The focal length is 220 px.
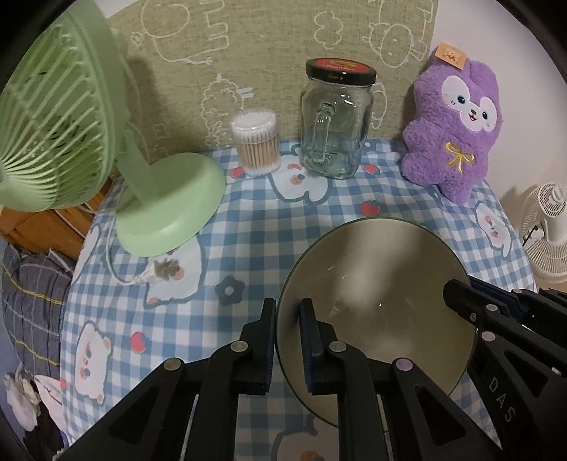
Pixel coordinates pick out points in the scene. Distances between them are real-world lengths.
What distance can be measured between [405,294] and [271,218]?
0.154 metres

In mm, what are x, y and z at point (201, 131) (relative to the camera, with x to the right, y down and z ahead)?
(-127, -175, 277)

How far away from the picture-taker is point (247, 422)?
136 mm

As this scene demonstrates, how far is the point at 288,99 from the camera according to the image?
245 millimetres

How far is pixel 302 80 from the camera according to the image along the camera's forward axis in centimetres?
22.0

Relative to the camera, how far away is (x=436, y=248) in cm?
11.8

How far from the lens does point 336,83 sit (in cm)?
15.3

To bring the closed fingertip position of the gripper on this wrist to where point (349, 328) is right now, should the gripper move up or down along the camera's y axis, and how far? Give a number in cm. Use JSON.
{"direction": "down", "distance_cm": 2.2}

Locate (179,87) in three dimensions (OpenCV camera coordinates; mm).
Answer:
(-143, -215, 207)

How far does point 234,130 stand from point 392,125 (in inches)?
9.41

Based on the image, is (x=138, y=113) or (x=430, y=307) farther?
(x=138, y=113)

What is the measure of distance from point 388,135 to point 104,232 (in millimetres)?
467

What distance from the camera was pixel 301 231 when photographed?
0.736ft

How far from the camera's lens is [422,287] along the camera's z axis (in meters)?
0.129

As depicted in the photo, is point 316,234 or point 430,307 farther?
point 316,234

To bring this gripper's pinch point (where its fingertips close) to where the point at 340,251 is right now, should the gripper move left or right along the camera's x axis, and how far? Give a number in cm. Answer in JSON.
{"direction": "right", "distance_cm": 3.4}

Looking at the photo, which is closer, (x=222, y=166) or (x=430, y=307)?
(x=430, y=307)

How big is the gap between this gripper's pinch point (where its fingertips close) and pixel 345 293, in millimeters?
43

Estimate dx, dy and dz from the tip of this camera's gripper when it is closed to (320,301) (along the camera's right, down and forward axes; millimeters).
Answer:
(22, -1, 3)

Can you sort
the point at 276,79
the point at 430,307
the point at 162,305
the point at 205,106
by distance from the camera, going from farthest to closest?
1. the point at 205,106
2. the point at 276,79
3. the point at 162,305
4. the point at 430,307

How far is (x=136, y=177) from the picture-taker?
0.199 meters

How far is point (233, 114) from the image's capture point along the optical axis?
259 millimetres

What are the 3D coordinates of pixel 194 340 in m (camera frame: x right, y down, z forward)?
(-0.083, 0.084, 0.173)

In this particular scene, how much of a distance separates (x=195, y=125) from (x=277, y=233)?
8.33 inches

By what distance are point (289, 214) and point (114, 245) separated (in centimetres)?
23.8

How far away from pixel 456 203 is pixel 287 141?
0.264 m

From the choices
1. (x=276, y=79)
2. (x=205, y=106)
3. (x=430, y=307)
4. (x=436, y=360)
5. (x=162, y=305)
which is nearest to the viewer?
(x=436, y=360)
